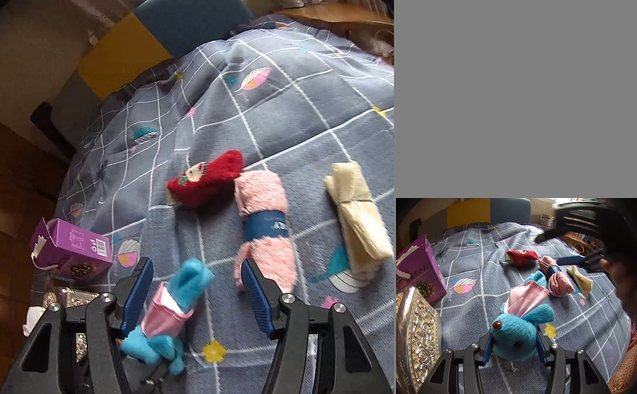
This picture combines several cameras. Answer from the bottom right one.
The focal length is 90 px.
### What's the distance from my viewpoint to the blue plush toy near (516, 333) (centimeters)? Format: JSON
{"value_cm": 8.9}

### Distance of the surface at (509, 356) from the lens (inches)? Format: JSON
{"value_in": 3.7}

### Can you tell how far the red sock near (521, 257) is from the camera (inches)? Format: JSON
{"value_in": 8.9}

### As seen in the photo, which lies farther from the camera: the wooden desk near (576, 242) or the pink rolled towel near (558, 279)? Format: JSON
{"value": "wooden desk"}

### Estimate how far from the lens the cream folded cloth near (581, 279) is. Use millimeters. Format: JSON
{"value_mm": 214}

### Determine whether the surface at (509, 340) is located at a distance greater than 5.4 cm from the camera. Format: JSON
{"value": true}

